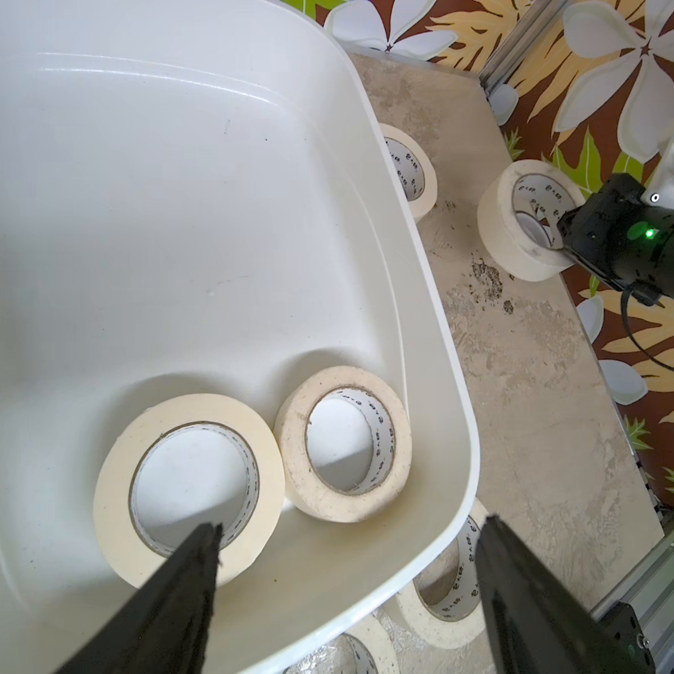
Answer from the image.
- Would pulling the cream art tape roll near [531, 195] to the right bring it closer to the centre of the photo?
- no
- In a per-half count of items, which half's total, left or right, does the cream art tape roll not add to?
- left
